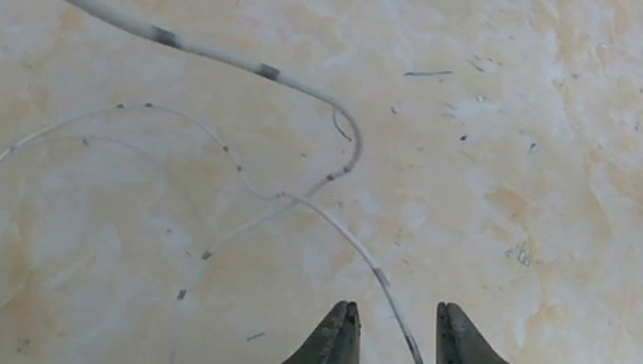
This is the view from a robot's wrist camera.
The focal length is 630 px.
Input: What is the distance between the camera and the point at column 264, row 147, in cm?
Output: Estimated at 28.4 centimeters.
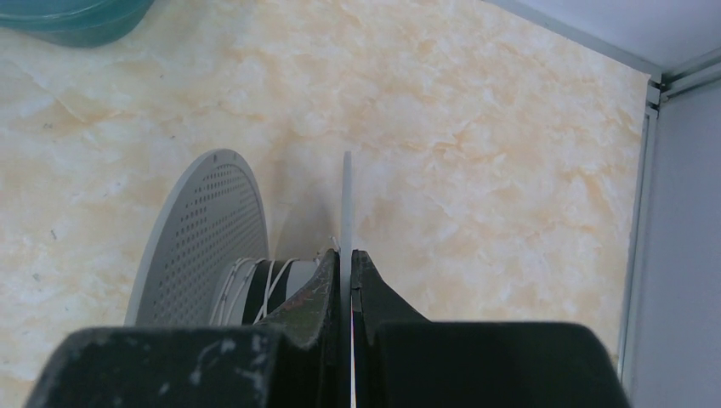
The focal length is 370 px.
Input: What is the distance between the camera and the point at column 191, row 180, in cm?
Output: Estimated at 14.5 centimeters.
